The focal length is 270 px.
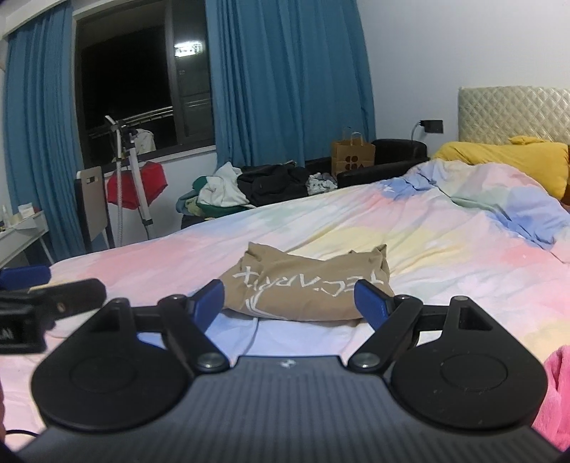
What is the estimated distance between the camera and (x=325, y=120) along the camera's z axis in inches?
79.14

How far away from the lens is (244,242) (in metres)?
0.70

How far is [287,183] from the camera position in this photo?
5.061 feet

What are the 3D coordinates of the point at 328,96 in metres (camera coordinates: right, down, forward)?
(0.308, -1.011, 1.951)

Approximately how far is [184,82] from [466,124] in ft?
6.41

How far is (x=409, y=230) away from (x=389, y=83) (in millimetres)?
1649

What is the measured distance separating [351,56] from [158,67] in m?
1.59

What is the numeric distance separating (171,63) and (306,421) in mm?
2255

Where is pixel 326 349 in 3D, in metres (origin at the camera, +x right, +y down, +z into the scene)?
(0.049, 0.173, 0.330)

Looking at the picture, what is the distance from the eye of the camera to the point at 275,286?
0.42 metres

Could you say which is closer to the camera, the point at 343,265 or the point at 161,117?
the point at 343,265

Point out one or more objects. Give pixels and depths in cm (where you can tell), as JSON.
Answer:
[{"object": "pink cloth", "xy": [556, 392]}, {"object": "white desk", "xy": [21, 232]}, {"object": "shirt", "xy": [306, 289], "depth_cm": 39.8}]

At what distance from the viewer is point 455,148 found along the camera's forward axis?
107.9cm

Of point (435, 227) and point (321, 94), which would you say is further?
point (321, 94)

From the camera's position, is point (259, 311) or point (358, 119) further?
point (358, 119)

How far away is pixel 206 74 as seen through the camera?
1.77 m

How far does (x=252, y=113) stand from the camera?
1.79m

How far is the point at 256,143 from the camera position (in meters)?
1.90
